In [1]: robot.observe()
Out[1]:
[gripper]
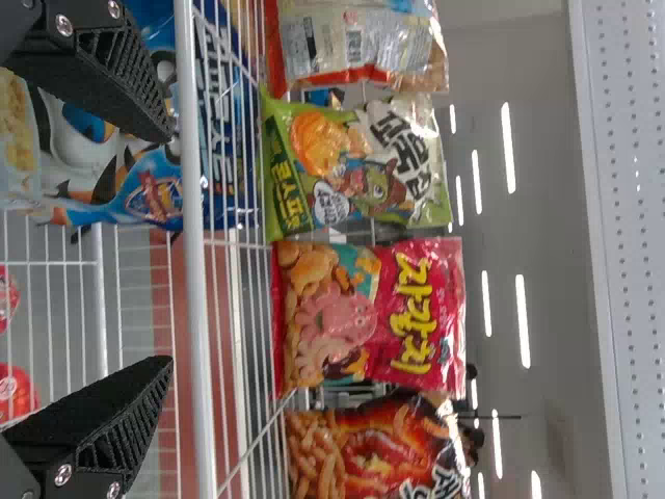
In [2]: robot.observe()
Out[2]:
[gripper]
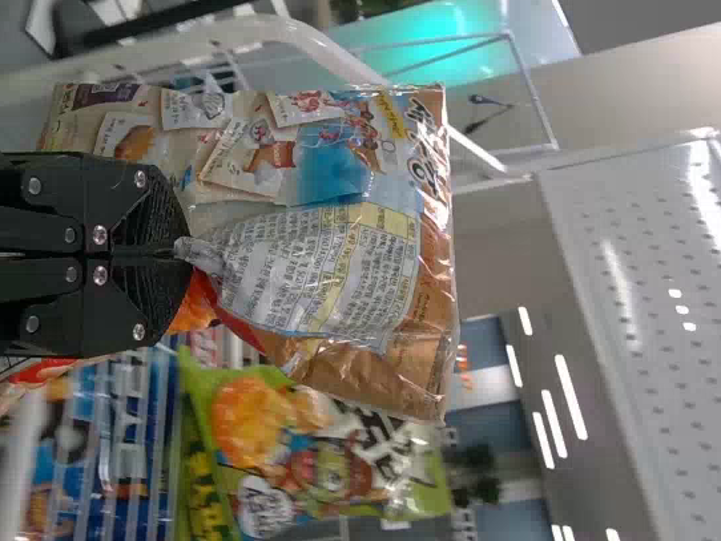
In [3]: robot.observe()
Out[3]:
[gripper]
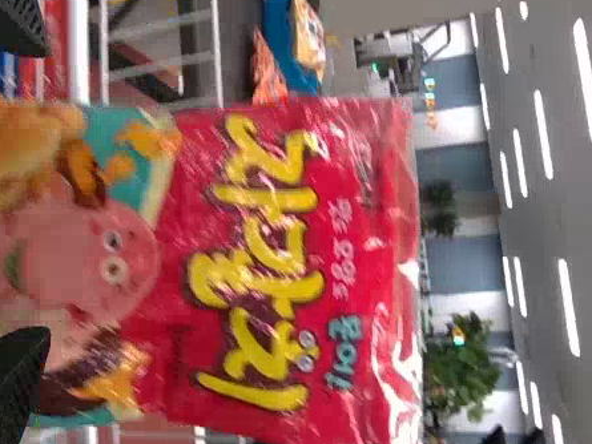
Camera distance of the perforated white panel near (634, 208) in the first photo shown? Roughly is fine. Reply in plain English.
The distance from the camera to the perforated white panel near (634, 208) in the first photo shown is 44 centimeters.
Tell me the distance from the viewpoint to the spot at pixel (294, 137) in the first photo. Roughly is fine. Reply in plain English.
The distance from the camera to the spot at pixel (294, 137) in the first photo is 40 centimeters.
